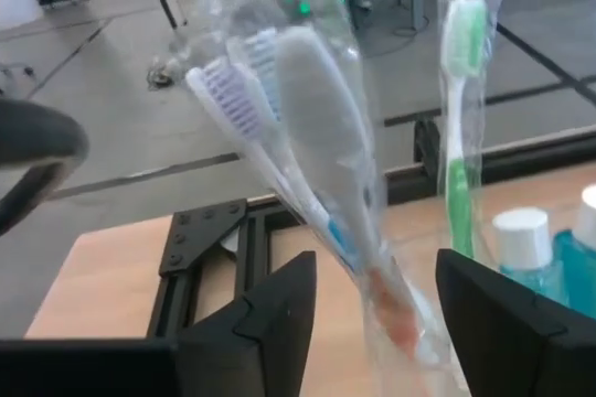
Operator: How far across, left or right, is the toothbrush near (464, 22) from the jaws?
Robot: right: 0.035 metres
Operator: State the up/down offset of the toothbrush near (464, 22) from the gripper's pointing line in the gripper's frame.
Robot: up: 0.074 metres
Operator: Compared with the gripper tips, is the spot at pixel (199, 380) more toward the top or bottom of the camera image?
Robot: bottom
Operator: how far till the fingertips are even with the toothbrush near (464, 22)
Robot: 0.059 metres
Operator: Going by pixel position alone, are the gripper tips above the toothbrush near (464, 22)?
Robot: no
